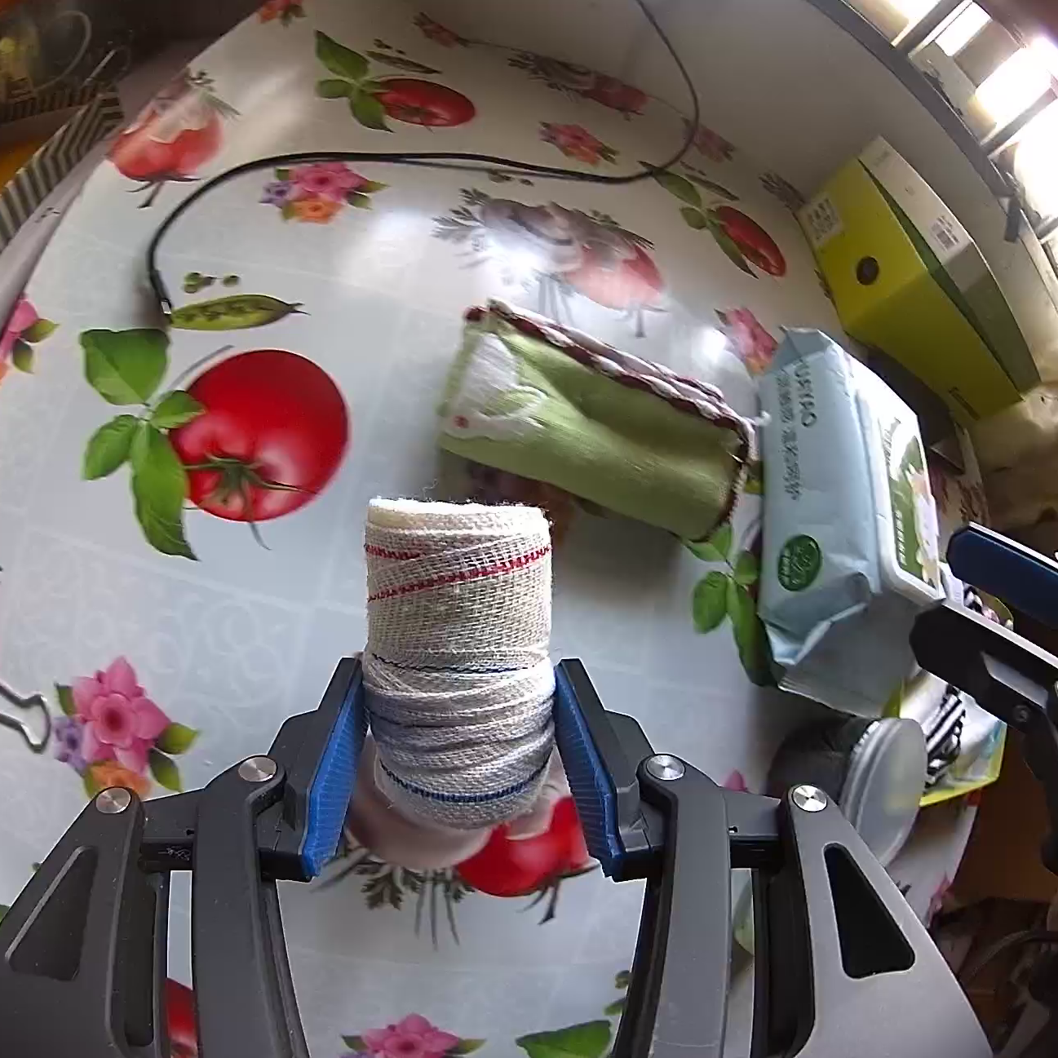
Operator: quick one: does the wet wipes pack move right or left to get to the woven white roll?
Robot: Left
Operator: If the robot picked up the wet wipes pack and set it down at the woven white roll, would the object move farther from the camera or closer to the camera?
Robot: Closer
